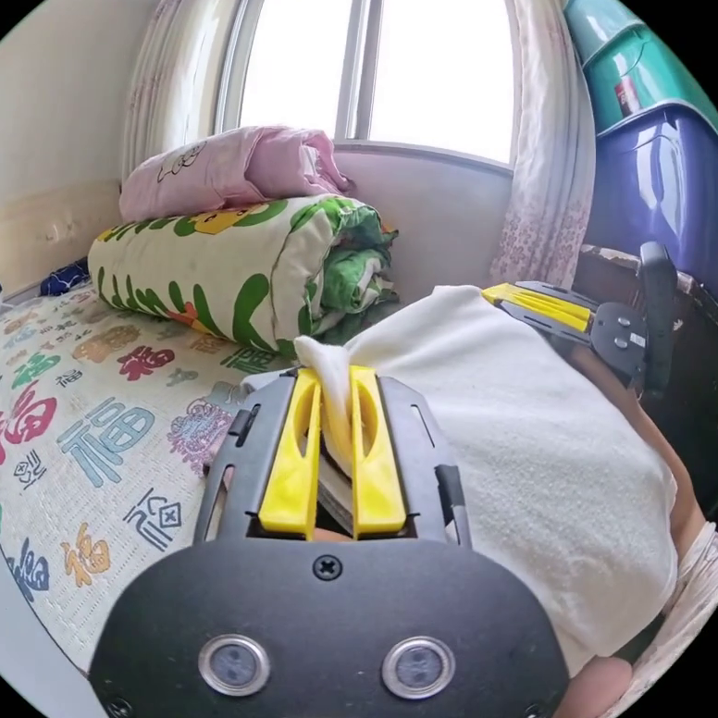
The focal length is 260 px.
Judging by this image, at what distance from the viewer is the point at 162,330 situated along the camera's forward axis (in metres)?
0.63

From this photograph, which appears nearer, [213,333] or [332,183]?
[213,333]

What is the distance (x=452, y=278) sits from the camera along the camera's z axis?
99.7 centimetres

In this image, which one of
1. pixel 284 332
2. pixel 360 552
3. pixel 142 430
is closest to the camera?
pixel 360 552

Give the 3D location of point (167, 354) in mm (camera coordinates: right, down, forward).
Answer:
(-471, -12, 533)

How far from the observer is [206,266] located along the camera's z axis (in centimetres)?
49.0

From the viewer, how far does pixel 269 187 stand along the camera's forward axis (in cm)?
54.8

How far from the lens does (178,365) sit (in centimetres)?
50.6

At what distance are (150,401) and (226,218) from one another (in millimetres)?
450

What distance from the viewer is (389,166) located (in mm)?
895

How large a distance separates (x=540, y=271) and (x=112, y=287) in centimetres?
147.6

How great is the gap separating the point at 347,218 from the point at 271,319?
11.21 inches

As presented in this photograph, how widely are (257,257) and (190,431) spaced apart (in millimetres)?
344

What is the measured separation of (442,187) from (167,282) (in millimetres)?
1001

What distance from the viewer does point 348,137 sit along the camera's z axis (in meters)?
1.05

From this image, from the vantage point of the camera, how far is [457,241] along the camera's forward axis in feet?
3.06

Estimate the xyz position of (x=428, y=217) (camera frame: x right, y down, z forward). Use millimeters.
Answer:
(286, -557, 936)

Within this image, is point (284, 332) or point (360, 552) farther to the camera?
point (284, 332)

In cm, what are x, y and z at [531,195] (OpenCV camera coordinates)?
(56.9, -52.2, 64.4)

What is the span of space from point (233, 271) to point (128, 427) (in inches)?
14.28

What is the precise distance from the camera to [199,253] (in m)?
0.49

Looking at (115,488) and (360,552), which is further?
(115,488)

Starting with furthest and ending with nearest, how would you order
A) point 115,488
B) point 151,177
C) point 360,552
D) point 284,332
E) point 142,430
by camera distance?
1. point 151,177
2. point 284,332
3. point 142,430
4. point 115,488
5. point 360,552
